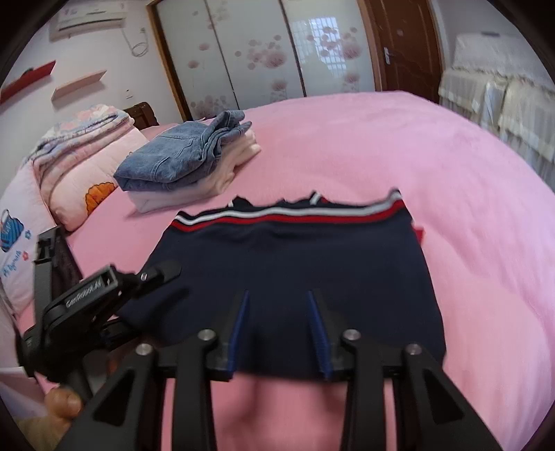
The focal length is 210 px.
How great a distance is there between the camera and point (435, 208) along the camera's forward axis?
8.64 inches

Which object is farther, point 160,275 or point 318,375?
point 160,275

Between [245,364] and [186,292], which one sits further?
[186,292]

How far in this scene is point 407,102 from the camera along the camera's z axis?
72.1 cm

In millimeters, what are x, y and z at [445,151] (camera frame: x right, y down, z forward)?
(352, -184, 314)

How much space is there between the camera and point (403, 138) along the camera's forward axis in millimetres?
392

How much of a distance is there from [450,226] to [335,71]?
1.99m

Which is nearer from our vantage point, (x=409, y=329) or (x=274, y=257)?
(x=409, y=329)

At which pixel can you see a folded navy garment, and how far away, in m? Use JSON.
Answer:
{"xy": [291, 274], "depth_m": 0.187}

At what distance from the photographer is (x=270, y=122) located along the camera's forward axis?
29.27 inches

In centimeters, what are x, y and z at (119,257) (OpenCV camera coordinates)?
(-29.3, 3.5, 30.9)

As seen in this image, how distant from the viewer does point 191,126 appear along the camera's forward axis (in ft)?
1.65

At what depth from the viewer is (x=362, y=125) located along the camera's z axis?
0.50 m

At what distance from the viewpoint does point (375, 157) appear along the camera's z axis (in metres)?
0.35

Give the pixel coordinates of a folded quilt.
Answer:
[80, 153]

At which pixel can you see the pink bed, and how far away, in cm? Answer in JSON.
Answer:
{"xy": [433, 166], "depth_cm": 28.5}

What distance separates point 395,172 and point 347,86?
1853 mm

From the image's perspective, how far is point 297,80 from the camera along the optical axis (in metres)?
1.58

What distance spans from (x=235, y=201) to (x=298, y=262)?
13.7 centimetres

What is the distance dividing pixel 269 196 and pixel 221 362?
0.921ft
